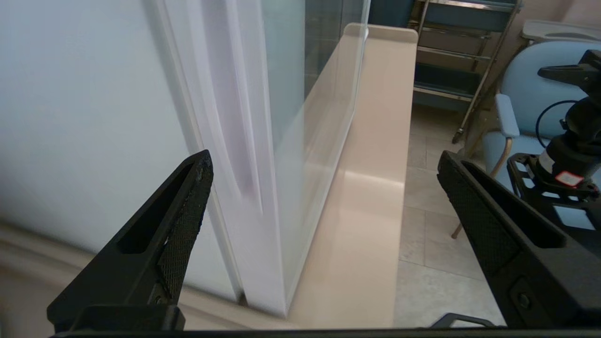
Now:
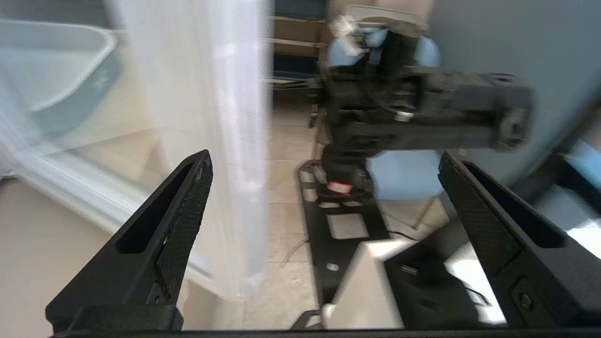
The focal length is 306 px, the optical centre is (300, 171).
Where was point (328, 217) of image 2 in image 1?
[554, 205]
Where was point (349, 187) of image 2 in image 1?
[579, 179]
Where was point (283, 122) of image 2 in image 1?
[425, 134]
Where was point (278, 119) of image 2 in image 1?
[419, 130]
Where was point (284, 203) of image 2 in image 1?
[423, 209]
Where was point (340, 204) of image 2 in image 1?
[563, 196]
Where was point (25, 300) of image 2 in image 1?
[354, 201]
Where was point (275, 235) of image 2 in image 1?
[413, 238]
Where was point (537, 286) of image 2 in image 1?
on the gripper
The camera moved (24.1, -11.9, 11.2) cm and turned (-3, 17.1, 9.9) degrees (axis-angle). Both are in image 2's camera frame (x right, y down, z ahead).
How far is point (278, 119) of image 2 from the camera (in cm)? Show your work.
Match in image 1: (419, 130)
Lens distortion: small
With the camera's turn undone = (419, 130) rotated by (3, -17.1, -9.9) degrees = (314, 105)
Shift in x = 314 − 278 = 36 px
Pixels from centre = 314 − 300 = 14 px
Depth = (focal length × move right − pixels from centre × move ahead) ÷ shift = (306 × 24.1 − 14 × 11.2) ÷ 36 = (7374.6 − 156.8) ÷ 36 = 7217.8 ÷ 36 = 200.5 cm
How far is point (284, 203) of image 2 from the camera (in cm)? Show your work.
Match in image 1: (423, 209)
Lens distortion: small
With the camera's turn undone = (423, 209) rotated by (3, -17.1, -9.9) degrees = (329, 178)
Shift in x = 329 − 284 = 45 px
Pixels from centre = 329 − 300 = 29 px
Depth = (focal length × move right − pixels from centre × move ahead) ÷ shift = (306 × 24.1 − 29 × 11.2) ÷ 45 = (7374.6 − 324.8) ÷ 45 = 7049.8 ÷ 45 = 156.7 cm
